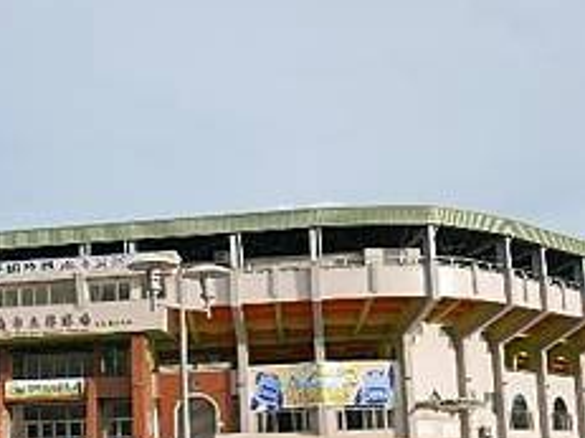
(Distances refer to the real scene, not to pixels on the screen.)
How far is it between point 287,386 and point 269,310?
4577mm

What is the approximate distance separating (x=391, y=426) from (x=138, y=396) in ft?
48.9

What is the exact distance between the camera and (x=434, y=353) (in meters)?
63.0

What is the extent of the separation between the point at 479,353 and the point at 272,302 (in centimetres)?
1593

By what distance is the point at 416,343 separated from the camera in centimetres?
6168

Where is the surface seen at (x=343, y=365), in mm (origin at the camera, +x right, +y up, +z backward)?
(2884, -8508, -58740)

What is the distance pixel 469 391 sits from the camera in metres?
63.3

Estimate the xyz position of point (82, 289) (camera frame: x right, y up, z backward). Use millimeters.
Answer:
(-11935, -3985, -56404)

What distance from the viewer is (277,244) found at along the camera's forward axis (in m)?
64.2

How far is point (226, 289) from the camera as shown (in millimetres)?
57524

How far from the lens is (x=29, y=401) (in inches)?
2277

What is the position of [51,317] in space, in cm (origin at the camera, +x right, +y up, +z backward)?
(-1374, -560, -5633)

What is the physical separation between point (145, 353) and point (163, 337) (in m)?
2.90

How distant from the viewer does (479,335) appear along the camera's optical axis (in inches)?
2581

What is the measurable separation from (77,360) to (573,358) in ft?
117

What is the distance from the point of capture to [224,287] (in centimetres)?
5752

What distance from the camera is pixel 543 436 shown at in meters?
68.3

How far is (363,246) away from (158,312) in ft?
49.3
